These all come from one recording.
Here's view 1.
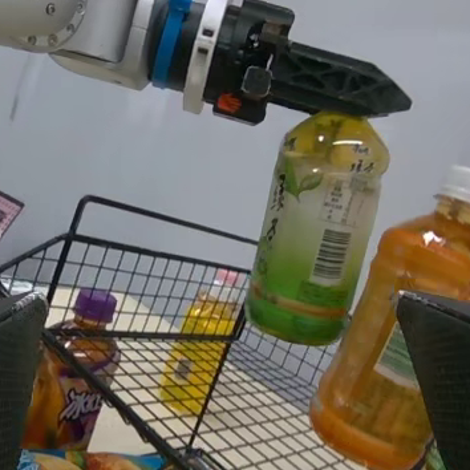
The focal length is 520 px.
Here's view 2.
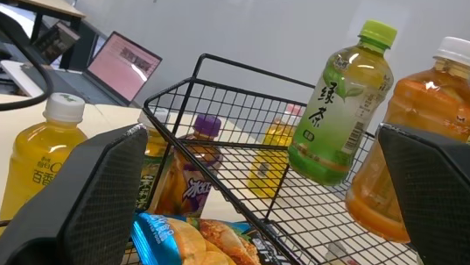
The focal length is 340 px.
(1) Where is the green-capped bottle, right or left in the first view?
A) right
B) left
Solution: A)
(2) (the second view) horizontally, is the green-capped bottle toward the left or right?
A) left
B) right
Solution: B)
